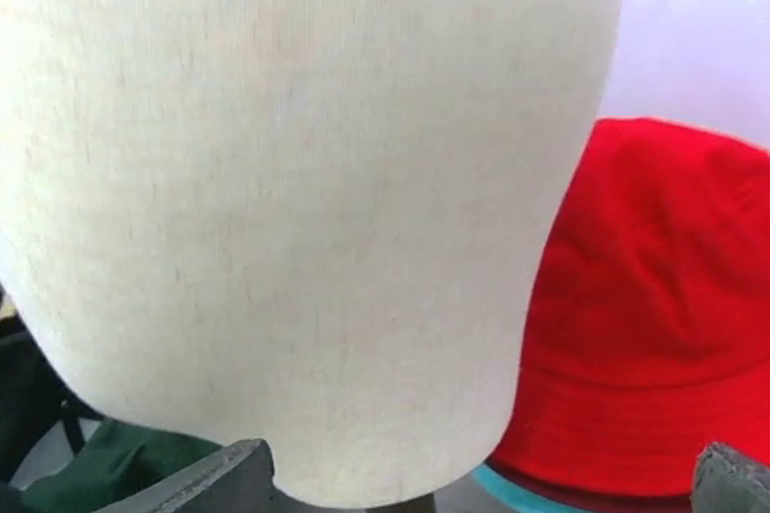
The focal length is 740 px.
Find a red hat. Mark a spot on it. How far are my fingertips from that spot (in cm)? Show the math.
Where the fingertips would meet: at (475, 458), depth ≈ 14.9 cm
Red hat: at (663, 326), depth ≈ 34.8 cm
Forward = object depth - fingertip depth = 34.8 - 14.9 = 19.9 cm
Right of the fingertips ≈ 8.5 cm
Down from the fingertips ≈ -3.8 cm
Total distance = sqrt(forward^2 + right^2 + down^2) = sqrt(19.9^2 + 8.5^2 + (-3.8)^2) = 22.0 cm
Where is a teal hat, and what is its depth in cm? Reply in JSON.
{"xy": [544, 510], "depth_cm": 39.8}
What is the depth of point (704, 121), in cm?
48.8
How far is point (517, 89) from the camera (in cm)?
17.8
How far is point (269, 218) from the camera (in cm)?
17.3
